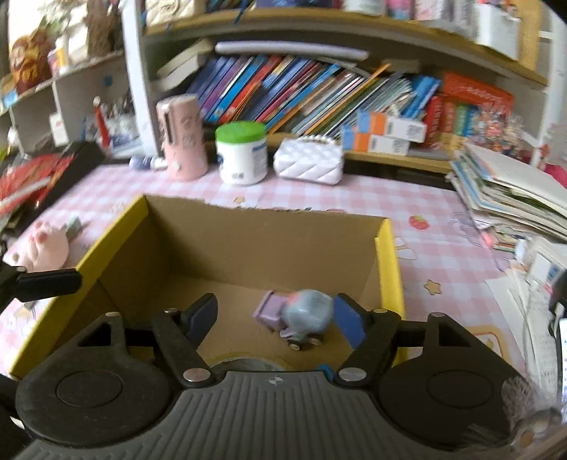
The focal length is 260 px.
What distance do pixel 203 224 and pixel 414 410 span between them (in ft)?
0.79

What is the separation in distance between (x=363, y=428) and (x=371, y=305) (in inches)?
7.58

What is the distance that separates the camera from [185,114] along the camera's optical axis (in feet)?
1.41

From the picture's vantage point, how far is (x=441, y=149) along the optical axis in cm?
53.3

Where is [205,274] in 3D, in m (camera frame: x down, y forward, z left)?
(0.046, 0.307, 0.083)

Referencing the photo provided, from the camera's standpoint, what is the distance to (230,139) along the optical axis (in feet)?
1.42

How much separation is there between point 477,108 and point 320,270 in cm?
59.4

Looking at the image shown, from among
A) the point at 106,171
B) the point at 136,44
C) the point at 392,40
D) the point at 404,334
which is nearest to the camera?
the point at 404,334

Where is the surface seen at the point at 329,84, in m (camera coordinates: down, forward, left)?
(-0.324, 0.494, -0.119)

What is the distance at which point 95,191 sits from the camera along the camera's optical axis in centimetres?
51.0

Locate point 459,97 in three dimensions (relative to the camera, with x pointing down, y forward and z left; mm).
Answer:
(-324, 443, -434)

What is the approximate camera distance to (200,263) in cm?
29.4

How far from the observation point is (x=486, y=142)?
423mm

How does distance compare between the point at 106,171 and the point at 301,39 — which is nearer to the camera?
the point at 301,39

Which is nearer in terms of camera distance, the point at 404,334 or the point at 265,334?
the point at 404,334

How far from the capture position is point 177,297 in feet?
0.97

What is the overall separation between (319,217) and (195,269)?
0.539 feet

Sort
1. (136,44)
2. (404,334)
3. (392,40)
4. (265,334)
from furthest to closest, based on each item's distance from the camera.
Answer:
(392,40), (136,44), (265,334), (404,334)

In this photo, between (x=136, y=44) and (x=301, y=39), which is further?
(x=301, y=39)

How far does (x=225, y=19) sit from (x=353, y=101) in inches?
12.54

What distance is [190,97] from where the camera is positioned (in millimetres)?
432

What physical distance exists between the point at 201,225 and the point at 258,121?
1.342 ft

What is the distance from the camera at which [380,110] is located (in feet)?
1.65
